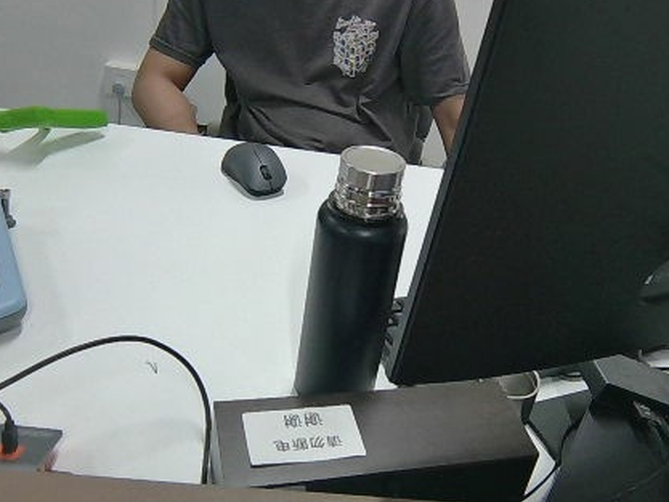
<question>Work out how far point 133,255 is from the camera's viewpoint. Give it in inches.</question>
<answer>Roughly 31.2 in from the viewpoint.</answer>
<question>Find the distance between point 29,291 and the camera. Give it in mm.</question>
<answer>The depth is 723 mm.</answer>
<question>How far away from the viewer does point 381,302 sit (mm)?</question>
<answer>Looks like 578 mm.</answer>
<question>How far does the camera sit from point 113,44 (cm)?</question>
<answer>Its depth is about 222.9 cm.</answer>
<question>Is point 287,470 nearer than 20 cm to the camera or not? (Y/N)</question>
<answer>N</answer>
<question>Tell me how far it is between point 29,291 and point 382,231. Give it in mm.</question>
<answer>Roughly 371 mm.</answer>
